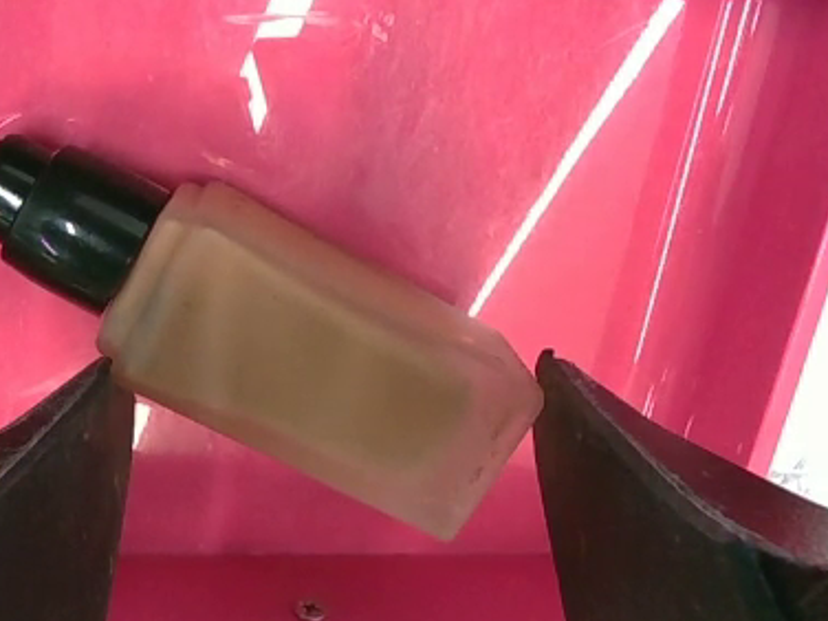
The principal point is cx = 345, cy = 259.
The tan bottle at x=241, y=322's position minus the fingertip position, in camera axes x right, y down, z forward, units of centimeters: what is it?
(-1.5, -1.1, -1.3)

